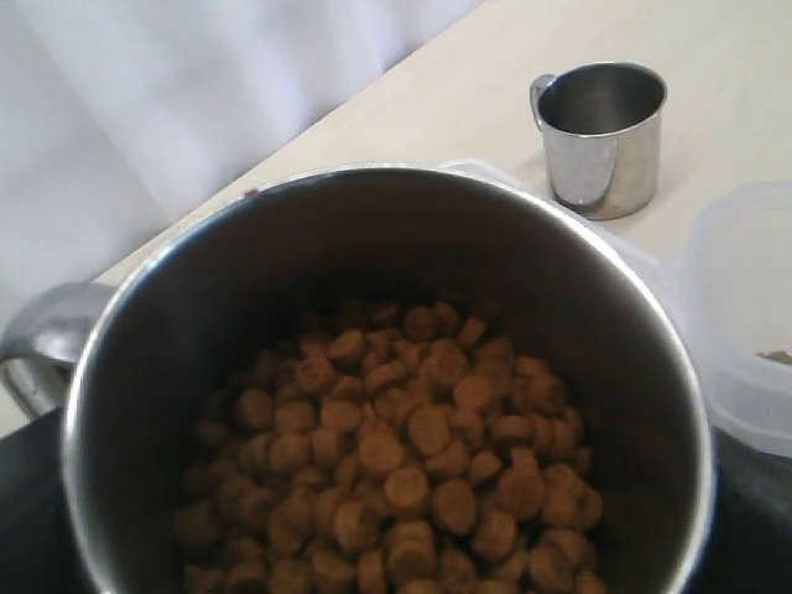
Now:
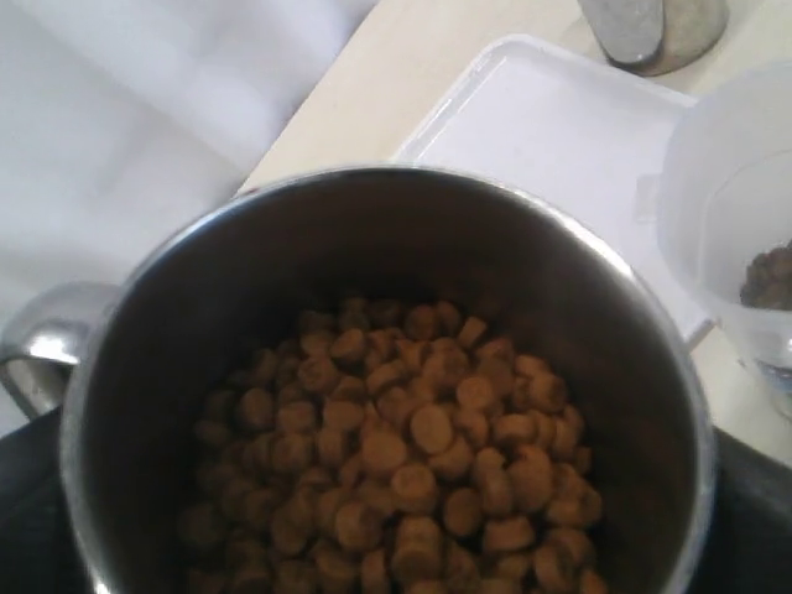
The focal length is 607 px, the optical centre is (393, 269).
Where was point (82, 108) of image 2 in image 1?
[25, 103]
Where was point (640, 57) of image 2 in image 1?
[582, 201]
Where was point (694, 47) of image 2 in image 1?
[630, 203]
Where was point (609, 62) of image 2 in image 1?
[556, 199]
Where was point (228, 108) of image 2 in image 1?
[174, 153]
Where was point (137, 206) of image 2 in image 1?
[42, 222]
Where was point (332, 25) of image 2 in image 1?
[296, 111]
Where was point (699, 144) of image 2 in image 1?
[718, 228]
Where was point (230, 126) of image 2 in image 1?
[170, 171]
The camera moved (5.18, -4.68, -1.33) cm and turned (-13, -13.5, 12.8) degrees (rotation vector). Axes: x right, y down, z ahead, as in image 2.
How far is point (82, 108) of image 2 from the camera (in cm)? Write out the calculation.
Match in image 1: (25, 103)
Lens distortion: small
Without the rotation = (25, 103) rotated by (13, 13.5, -12.8) degrees = (140, 43)
Shift in y = 43 - 108 = -65 px
Pixels from centre = 43 - 269 = -226 px
Depth = (focal length * move down - pixels from centre * move ahead) / shift = (607 * (-4.68) - (-226) * (-1.33)) / (-65) = (-2840.76 - 300.58) / (-65) = -3141.34 / (-65) = 48.3 cm
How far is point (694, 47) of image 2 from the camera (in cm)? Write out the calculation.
Match in image 1: (630, 203)
Lens distortion: small
Without the rotation = (630, 203) rotated by (13, 13.5, -12.8) degrees = (795, -43)
Shift in x = 795 - 694 = 101 px
Pixels from centre = 795 - 393 = 402 px
Depth = (focal length * move right - pixels from centre * move ahead) / shift = (607 * 5.18 - 402 * (-1.33)) / 101 = (3144.26 - (-534.66)) / 101 = 3678.92 / 101 = 36.4 cm
